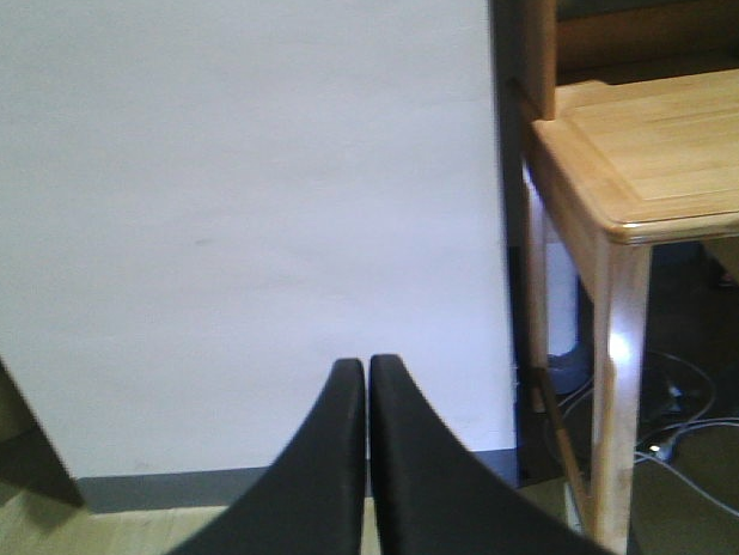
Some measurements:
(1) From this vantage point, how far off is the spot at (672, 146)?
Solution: 0.658 m
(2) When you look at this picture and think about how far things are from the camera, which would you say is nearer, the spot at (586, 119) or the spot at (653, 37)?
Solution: the spot at (586, 119)
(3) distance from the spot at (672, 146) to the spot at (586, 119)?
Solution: 0.135 m
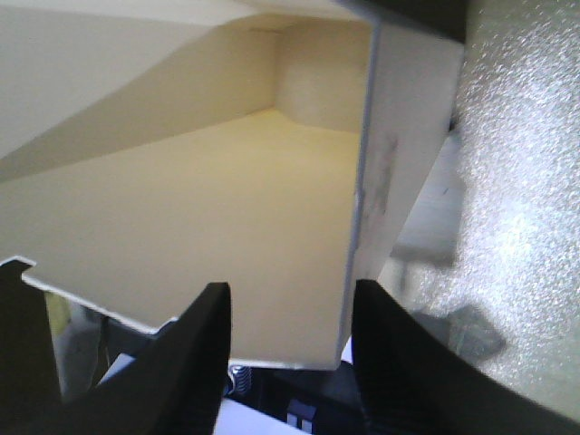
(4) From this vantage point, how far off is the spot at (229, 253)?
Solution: 0.285 m
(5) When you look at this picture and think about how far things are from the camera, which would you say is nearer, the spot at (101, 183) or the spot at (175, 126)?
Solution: the spot at (101, 183)
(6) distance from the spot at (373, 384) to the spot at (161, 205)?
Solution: 0.272 m
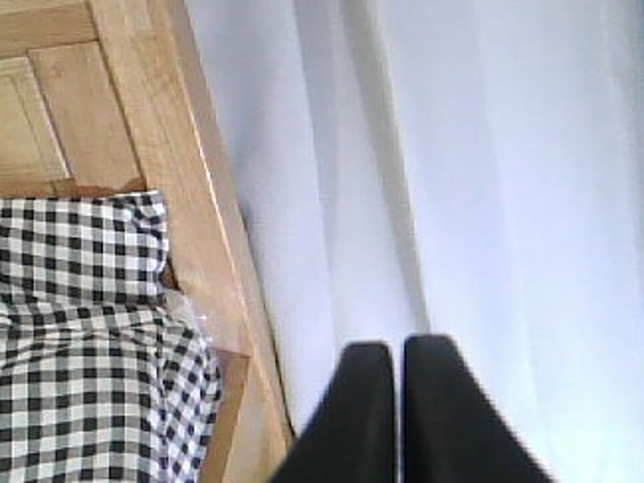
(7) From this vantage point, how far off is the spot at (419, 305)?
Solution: 0.994 m
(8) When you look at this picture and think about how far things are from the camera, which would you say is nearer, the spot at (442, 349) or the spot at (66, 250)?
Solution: the spot at (442, 349)
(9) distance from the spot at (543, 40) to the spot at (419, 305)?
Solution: 0.292 m
